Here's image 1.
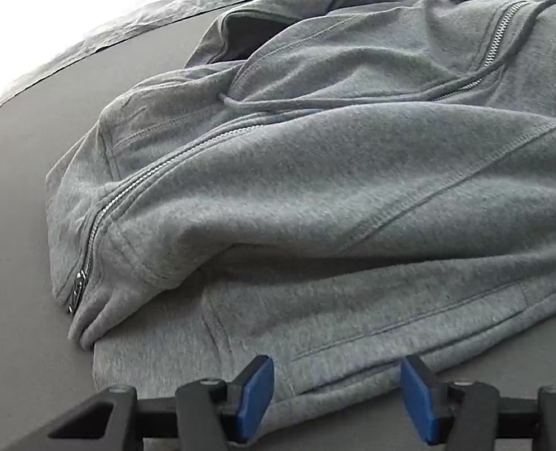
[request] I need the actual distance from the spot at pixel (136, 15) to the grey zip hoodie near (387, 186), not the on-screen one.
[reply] 50.8 cm
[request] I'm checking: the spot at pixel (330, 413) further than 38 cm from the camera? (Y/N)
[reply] N
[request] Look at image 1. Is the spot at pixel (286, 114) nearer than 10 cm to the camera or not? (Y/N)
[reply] N
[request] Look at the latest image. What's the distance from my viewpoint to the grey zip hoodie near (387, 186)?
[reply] 18.3 cm
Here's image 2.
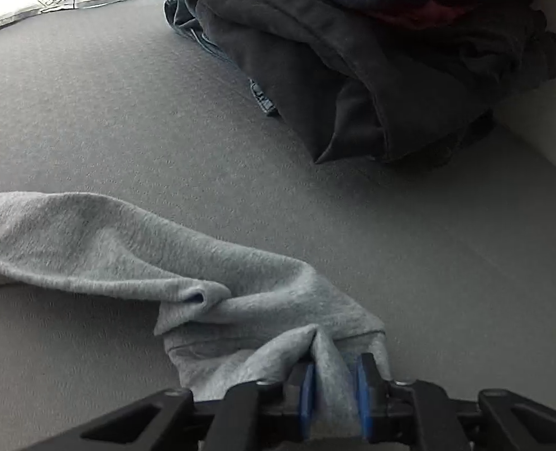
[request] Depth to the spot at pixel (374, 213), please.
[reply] 24.7 cm
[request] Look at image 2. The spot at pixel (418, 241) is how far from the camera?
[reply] 23.4 cm
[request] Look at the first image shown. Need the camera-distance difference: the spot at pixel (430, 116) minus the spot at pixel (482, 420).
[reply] 11.9 cm
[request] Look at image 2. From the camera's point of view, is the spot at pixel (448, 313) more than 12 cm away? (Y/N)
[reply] Y
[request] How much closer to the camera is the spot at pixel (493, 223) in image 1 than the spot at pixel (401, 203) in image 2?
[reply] 8.9 cm
